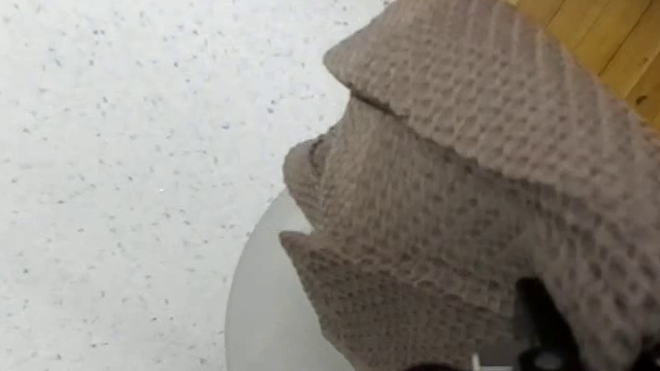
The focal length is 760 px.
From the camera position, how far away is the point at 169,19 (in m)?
0.378

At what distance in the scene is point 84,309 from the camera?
1.362ft

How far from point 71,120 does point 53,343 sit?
0.122 m

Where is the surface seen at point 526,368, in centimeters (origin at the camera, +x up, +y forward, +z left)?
(-3.1, 12.2, -3.3)

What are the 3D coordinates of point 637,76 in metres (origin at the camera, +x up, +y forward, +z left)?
(0.179, 1.204, -0.502)

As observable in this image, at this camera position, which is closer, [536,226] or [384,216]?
[536,226]

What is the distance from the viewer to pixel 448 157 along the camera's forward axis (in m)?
0.173

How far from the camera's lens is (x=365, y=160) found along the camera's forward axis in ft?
0.646

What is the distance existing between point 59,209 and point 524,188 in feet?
0.991

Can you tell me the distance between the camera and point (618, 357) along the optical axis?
0.421 ft

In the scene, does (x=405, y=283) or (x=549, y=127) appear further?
(x=405, y=283)

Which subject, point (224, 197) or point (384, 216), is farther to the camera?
point (224, 197)

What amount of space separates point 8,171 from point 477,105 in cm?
29.8

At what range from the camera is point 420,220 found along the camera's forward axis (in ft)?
0.600

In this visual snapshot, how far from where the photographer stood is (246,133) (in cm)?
38.7

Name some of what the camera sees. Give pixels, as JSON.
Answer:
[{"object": "bowl", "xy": [275, 338]}]

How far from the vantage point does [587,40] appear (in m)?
1.195
